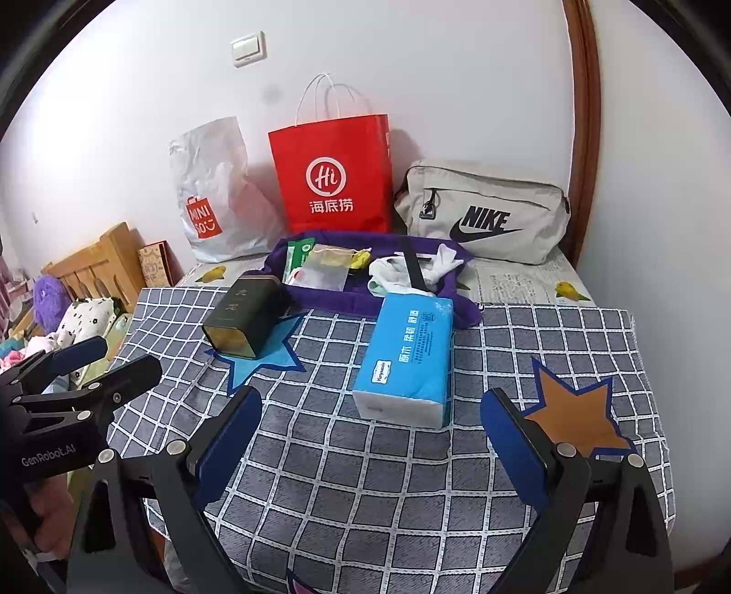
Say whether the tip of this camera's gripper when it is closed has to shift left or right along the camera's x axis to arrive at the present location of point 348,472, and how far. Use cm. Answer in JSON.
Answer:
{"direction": "left", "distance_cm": 2.3}

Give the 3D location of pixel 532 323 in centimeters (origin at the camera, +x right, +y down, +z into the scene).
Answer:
(23.3, 1.8, 36.1)

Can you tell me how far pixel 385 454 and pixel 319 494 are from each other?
78 mm

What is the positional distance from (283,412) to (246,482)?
94 mm

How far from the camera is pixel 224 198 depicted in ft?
1.576

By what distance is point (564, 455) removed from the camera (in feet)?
0.199

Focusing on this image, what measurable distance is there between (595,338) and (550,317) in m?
0.086

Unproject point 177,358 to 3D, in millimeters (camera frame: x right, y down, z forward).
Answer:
(-314, 77, 373)

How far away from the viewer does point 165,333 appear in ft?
1.397

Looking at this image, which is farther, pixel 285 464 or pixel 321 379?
pixel 321 379

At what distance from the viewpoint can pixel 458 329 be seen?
377 millimetres

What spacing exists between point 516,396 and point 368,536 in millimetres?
222

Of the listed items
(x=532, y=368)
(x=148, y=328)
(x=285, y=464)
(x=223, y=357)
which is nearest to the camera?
(x=285, y=464)

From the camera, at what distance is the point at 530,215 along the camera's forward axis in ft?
1.515

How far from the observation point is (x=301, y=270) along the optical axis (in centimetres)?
47.7

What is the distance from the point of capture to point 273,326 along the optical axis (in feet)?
1.350

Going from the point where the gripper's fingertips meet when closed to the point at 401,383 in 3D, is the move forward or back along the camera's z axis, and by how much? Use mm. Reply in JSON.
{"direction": "forward", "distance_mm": 127}

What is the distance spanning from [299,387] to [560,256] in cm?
59.1

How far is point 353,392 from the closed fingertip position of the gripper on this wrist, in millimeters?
140

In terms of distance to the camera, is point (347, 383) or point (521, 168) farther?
point (521, 168)

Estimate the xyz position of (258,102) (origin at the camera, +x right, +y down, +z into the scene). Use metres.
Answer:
(-0.278, -0.514, 0.509)

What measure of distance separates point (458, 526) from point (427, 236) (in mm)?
484

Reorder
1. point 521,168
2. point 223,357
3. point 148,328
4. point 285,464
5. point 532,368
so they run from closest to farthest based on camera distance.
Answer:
point 285,464 < point 532,368 < point 223,357 < point 148,328 < point 521,168

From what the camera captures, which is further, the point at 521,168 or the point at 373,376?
the point at 521,168

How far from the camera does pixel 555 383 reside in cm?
29.1

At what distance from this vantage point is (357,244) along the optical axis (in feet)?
1.871

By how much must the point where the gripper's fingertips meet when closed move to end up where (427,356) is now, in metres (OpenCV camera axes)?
(0.055, 0.009, 0.147)
